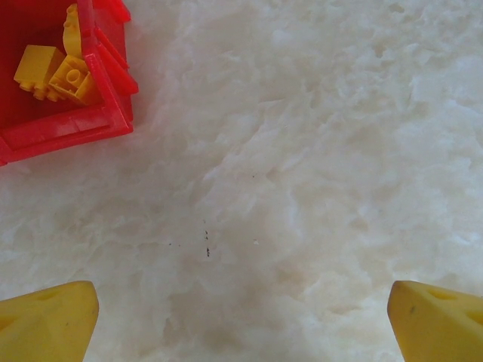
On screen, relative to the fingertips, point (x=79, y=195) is higher.
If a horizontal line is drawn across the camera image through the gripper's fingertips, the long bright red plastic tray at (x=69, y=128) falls above it.
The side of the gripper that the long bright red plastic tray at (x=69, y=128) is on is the left.
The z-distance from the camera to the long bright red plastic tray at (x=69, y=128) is 246 millimetres.
